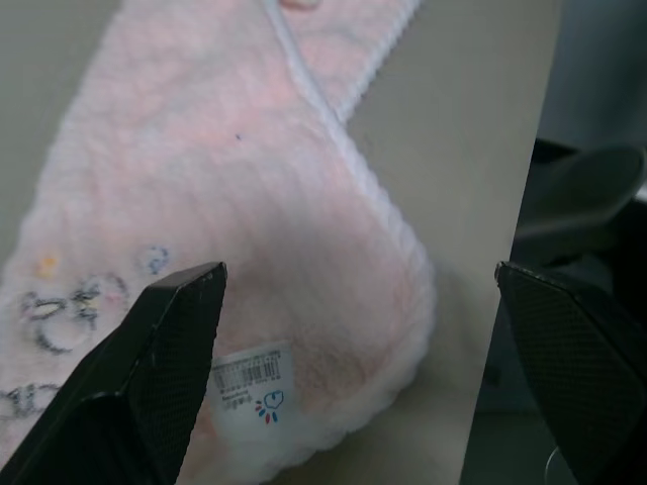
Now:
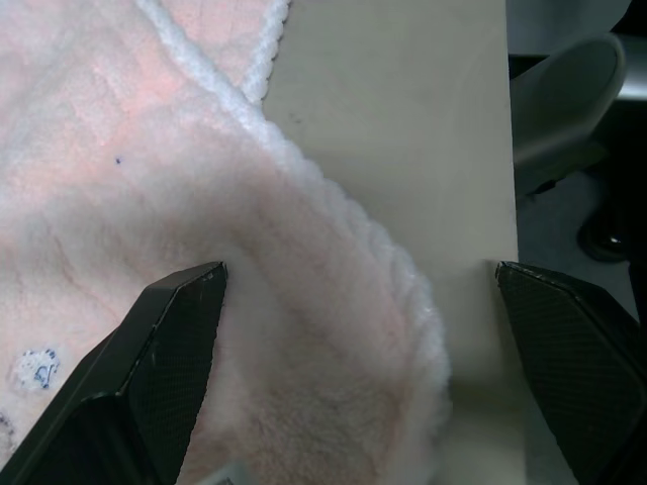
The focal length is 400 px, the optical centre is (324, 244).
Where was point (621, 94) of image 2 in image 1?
[638, 197]
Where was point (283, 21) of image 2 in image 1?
[377, 71]
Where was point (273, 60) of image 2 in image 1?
[363, 96]
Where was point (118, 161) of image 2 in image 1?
[238, 136]
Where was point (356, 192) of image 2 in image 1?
[398, 200]
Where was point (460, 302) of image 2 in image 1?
[451, 289]
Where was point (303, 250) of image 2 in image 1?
[353, 227]
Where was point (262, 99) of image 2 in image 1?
[348, 122]
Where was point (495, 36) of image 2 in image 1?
[528, 120]
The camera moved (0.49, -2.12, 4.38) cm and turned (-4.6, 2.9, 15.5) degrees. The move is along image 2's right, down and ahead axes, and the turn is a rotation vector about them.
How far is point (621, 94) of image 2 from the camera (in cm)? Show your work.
Same point in image 1: (638, 197)
Lens distortion: small
Without the rotation = (638, 197) rotated by (4.6, -2.9, -15.5) degrees = (585, 88)
Parallax in x = 585 - 621 = -36 px
Pixels from centre = 585 - 324 = 261 px
Depth = (focal length × move right - pixels from centre × move ahead) / parallax = (400 × 0.49 - 261 × 4.38) / (-36) = (196 - 1143.18) / (-36) = -947.18 / (-36) = 26.3 cm
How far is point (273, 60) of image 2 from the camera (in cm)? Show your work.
Same point in image 1: (363, 96)
Lens distortion: small
Without the rotation = (363, 96) rotated by (4.6, -2.9, -15.5) degrees = (297, 56)
Parallax in x = 297 - 273 = 24 px
Pixels from centre = 297 - 324 = -27 px
Depth = (focal length × move right - pixels from centre × move ahead) / parallax = (400 × 0.49 - (-27) × 4.38) / 24 = (196 - (-118.26)) / 24 = 314.26 / 24 = 13.1 cm
